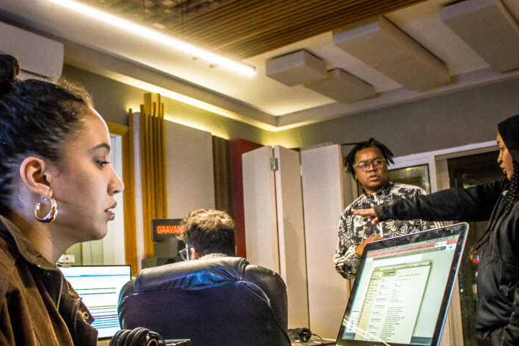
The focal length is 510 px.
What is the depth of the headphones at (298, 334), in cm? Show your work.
Opposite edges: (288, 335), (312, 334)
Actual size: about 15.4 cm
Size in the image = sqrt((312 - 288)^2 + (335 - 334)^2) = 24 px
Distance = focal length * actual size / size in the image = 510 * 15.4 / 24 = 327.2 cm
